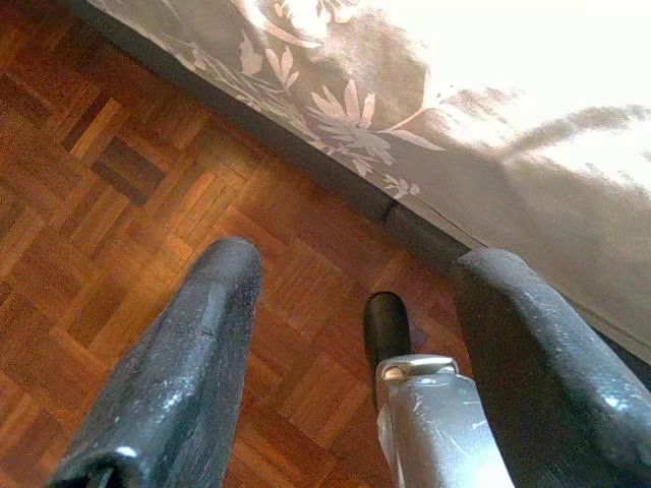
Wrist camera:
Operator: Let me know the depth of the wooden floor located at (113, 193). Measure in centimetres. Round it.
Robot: 75 cm
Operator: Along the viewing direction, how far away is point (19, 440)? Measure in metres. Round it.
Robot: 0.72 m
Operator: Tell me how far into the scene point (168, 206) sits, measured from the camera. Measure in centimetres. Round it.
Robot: 74 cm
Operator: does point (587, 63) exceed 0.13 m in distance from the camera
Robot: yes
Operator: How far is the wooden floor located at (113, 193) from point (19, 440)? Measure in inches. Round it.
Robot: 18 in
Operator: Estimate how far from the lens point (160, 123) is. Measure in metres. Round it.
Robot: 0.75 m
